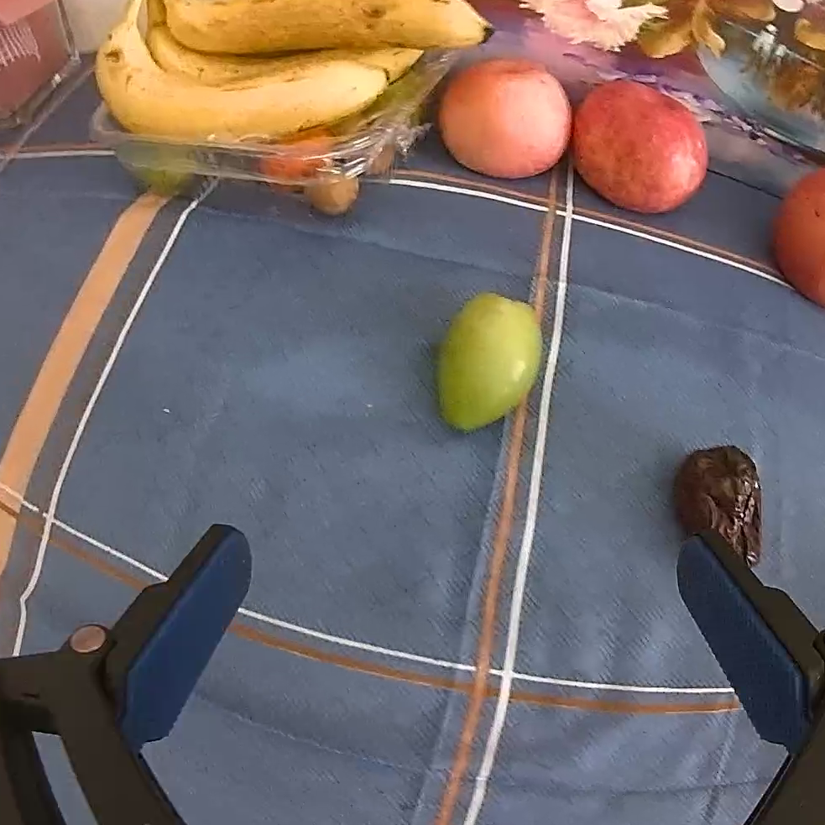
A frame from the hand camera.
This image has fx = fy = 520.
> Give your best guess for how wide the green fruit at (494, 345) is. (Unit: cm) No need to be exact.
It's about 4 cm across.
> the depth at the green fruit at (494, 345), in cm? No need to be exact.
Approximately 19 cm.
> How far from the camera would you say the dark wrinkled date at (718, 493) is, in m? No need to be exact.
I'd estimate 0.18 m.
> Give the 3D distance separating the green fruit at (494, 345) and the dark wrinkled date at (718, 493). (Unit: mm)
103 mm
